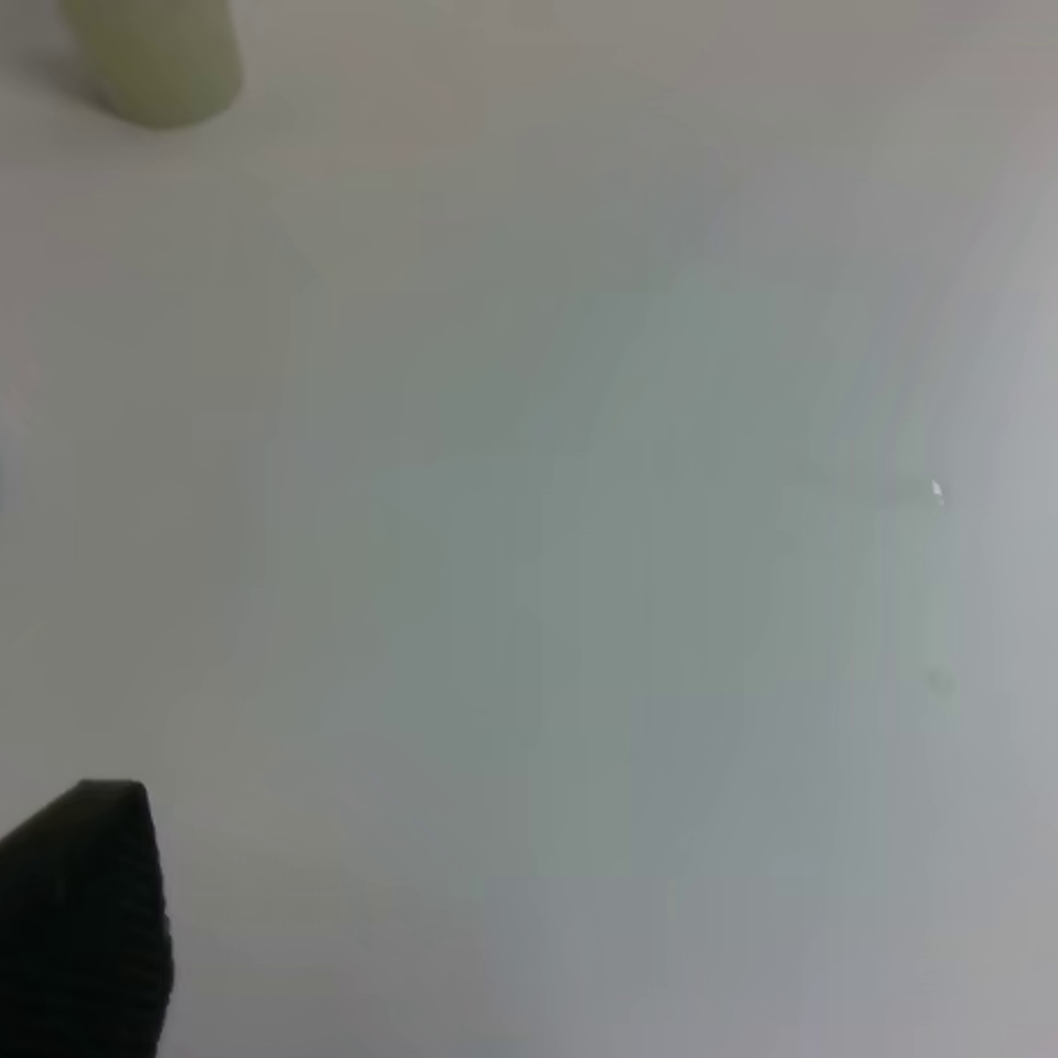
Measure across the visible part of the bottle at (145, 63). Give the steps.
True span: about 5.5 cm
Edge pixels: (90, 63), (241, 63)
Span in pixels = 241 - 90 = 151 px
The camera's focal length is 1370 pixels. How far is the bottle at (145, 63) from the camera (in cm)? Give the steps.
Depth = focal length * true span / span in pixels = 1370 * 5.5 / 151 = 49.9 cm
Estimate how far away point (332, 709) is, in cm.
38.7
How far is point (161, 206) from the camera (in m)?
0.518
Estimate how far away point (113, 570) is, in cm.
41.9
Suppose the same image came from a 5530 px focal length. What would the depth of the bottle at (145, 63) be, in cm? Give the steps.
Depth = focal length * true span / span in pixels = 5530 * 5.5 / 151 = 201.4 cm
